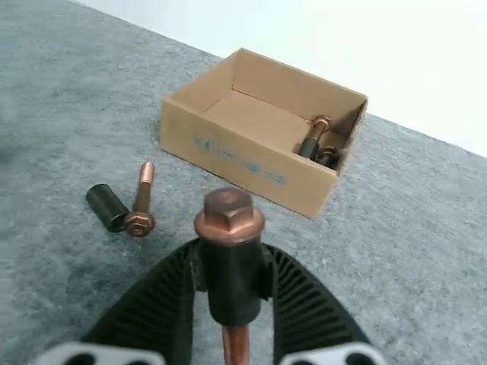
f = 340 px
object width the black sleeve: 0.7 in
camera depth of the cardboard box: 10.7 in
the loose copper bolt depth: 9.8 in
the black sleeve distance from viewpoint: 9.2 in
